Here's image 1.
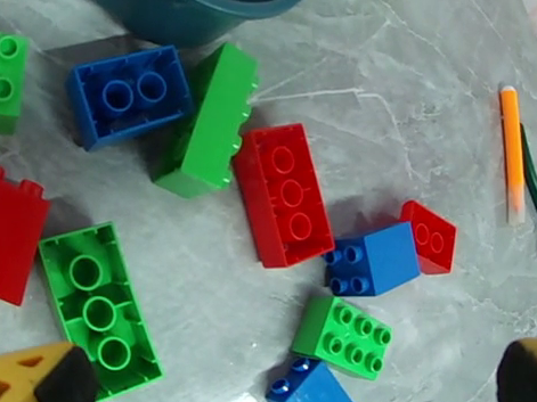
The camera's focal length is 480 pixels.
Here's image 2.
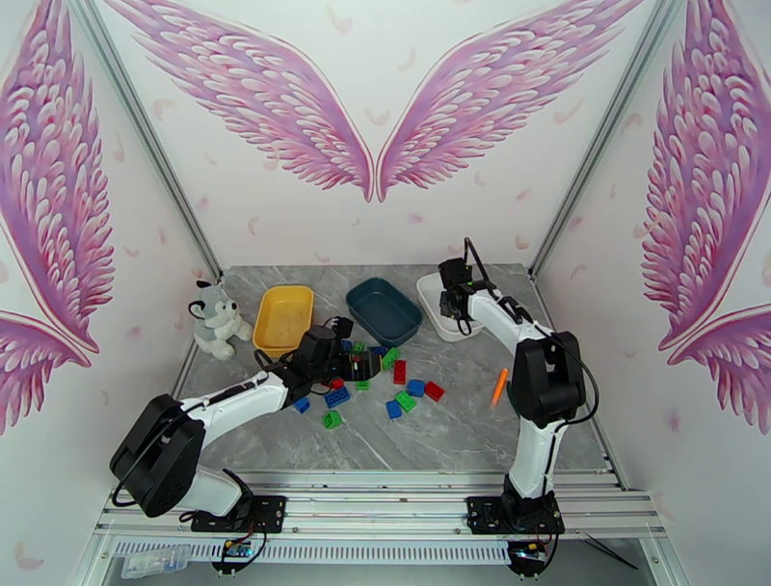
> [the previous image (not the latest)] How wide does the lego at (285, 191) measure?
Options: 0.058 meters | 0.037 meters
0.037 meters
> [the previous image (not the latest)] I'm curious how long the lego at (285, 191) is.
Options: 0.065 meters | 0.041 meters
0.065 meters
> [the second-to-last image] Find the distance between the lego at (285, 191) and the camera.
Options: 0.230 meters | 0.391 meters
0.230 meters
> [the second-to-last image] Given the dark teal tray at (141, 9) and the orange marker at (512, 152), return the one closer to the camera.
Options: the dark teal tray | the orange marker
the dark teal tray
